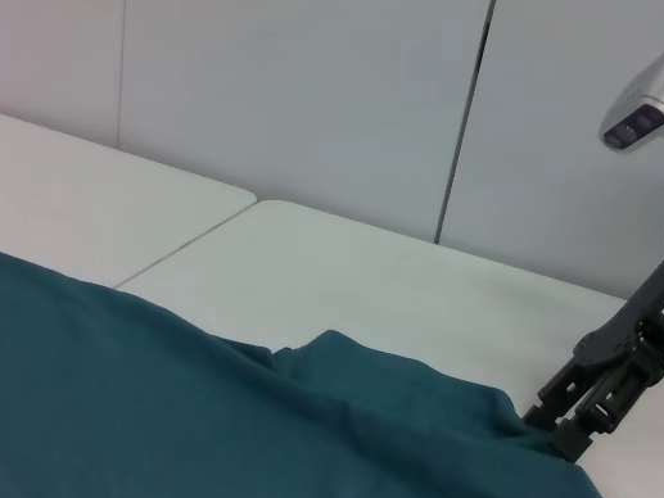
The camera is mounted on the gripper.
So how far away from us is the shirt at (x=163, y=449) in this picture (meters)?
About 0.430 m.
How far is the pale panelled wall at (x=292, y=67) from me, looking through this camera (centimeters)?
About 81.0 cm from the camera.
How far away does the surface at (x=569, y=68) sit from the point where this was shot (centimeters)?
72.2 cm, roughly.
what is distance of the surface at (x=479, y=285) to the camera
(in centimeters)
Roughly 72.9 cm from the viewpoint.
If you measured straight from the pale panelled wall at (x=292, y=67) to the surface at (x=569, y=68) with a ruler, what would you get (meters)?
I'd say 0.272 m.
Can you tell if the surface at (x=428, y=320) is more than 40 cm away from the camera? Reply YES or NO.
YES
